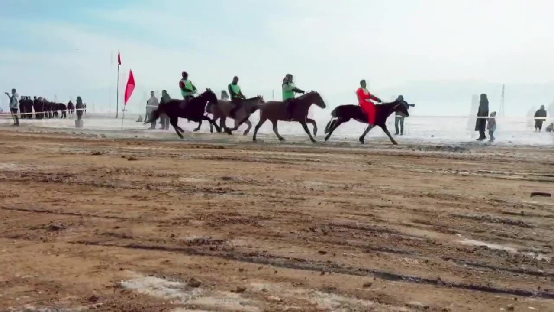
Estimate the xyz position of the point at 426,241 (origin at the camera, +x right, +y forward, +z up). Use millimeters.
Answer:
(1460, 5617, -834)

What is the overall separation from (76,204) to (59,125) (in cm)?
2494

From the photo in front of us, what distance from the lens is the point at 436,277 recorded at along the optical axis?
15.4ft

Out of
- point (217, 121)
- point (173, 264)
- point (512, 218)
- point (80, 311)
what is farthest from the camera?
point (217, 121)

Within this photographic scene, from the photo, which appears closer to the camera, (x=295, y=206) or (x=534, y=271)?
(x=534, y=271)

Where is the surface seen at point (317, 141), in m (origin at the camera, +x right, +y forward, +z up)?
(1.30, 18.69, 0.47)

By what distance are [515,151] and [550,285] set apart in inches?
464

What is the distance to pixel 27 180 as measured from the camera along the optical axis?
8484 millimetres

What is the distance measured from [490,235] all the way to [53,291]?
4201mm

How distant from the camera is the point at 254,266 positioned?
480cm

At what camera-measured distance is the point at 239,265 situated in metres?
4.81

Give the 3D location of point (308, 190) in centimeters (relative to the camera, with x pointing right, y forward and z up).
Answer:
(44, 792, -48)

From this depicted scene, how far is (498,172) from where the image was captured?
1066 cm

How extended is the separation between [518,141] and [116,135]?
14085 millimetres

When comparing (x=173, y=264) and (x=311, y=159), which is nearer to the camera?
(x=173, y=264)

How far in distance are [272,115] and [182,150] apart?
5.93m

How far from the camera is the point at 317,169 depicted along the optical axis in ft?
33.5

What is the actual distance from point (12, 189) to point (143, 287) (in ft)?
14.4

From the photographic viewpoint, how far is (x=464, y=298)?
14.1 feet

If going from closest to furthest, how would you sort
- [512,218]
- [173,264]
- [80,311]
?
[80,311]
[173,264]
[512,218]

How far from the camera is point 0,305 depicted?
3.79 metres

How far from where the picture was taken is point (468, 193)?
317 inches

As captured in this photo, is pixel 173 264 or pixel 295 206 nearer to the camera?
pixel 173 264
